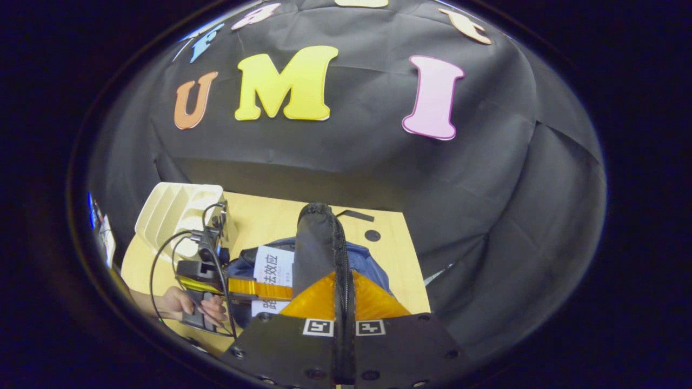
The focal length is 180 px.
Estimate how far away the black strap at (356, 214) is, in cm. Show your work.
True span ≈ 13.5 cm
Opposite edges: (339, 212), (374, 217)
Span in the image = √((374 − 339)² + (217 − 212)²) = 35 px
Depth = focal length × true span ÷ span in the image = 180 × 13.5 ÷ 35 = 69.4 cm
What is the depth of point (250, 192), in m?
0.708
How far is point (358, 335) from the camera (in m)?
0.057
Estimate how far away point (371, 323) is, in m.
0.067
